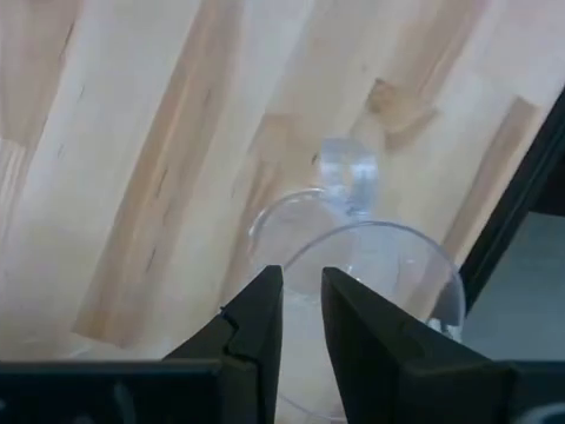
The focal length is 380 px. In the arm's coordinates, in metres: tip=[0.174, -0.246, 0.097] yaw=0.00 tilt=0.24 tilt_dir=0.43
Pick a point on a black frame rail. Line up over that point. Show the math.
Black frame rail: at (547, 130)
Where the gripper would land: (245, 204)
Gap right in the image ≈ 0.174 m
Gap up in the image ≈ 0.040 m
Image right, in the arm's axes = (cos(yaw), sin(yaw)) = (cos(0.00), sin(0.00)) = (1.000, 0.000)
Image up, in the arm's axes = (-sin(yaw), cos(yaw)) = (0.000, 1.000)
Move = gap right × image right + gap up × image up = 0.174 × (1.000, 0.000) + 0.040 × (0.000, 1.000) = (0.174, 0.040) m
Goal = tip + move = (0.174, -0.246) + (0.174, 0.040) = (0.348, -0.206) m
Distance to move = √(0.174² + 0.040²) = 0.179 m
Lined up before the move (within 0.02 m)? 0.179 ≥ 0.02, so no
